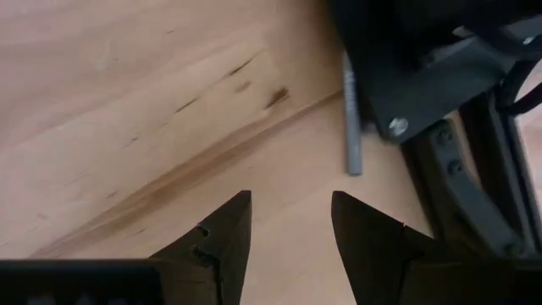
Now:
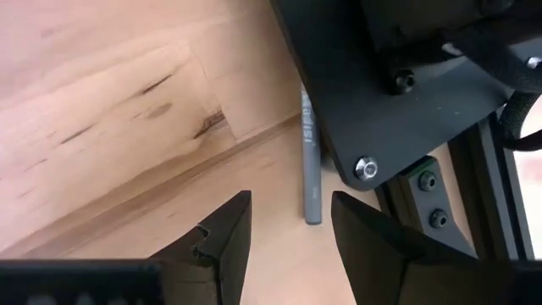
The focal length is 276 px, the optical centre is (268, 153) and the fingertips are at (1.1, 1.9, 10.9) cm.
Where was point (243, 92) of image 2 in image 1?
[304, 72]
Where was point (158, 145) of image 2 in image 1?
[241, 113]
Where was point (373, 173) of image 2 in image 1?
[404, 128]
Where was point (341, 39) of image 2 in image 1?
[377, 28]
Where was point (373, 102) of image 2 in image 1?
[402, 75]
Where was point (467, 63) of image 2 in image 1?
[471, 44]
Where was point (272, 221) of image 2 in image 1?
[320, 173]
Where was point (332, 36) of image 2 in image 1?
[371, 26]
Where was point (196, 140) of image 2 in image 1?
[268, 109]
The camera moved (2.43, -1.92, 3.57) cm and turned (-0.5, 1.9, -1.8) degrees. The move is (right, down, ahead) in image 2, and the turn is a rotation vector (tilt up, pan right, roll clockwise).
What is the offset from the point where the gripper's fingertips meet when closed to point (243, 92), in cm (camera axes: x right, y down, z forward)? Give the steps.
In image 1: (304, 72)
Lens distortion: small
Corrected for the turn = (304, 72) rotated by (0.5, -1.9, 1.8) degrees = (297, 71)
Parallax in x = 297 - 243 = 54 px
Pixels from centre = 297 - 268 = 29 px
Depth = (focal length * move right - pixels from centre * move ahead) / parallax = (276 * 2.43 - 29 * 3.57) / 54 = (670.68 - 103.53) / 54 = 567.15 / 54 = 10.5 cm
Right of the camera = (x - centre x) * depth / focal length = (243 - 268) * 10.5 / 276 = -1.0 cm
Down from the camera = (y - centre y) * depth / focal length = (92 - 153) * 10.5 / 276 = -2.3 cm
Offset = (right, down, depth) - fingertips = (-1.0, -2.3, 10.5) - (1.1, 1.9, 10.9) = (-2.1, -4.2, -0.4) cm
If I closed now, would that point be between the fingertips? no
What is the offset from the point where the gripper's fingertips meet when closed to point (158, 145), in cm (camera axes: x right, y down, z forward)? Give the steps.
In image 1: (241, 113)
Lens distortion: small
Corrected for the turn = (241, 113) rotated by (0.5, -1.9, 1.8) degrees = (233, 109)
Parallax in x = 233 - 158 = 75 px
Pixels from centre = 233 - 268 = -35 px
Depth = (focal length * move right - pixels from centre * move ahead) / parallax = (276 * 2.43 - (-35) * 3.57) / 75 = (670.68 - (-124.95)) / 75 = 795.63 / 75 = 10.6 cm
Right of the camera = (x - centre x) * depth / focal length = (158 - 268) * 10.6 / 276 = -4.2 cm
Down from the camera = (y - centre y) * depth / focal length = (145 - 153) * 10.6 / 276 = -0.3 cm
Offset = (right, down, depth) - fingertips = (-4.2, -0.3, 10.6) - (1.1, 1.9, 10.9) = (-5.3, -2.2, -0.3) cm
If I closed now, would that point be between the fingertips? no
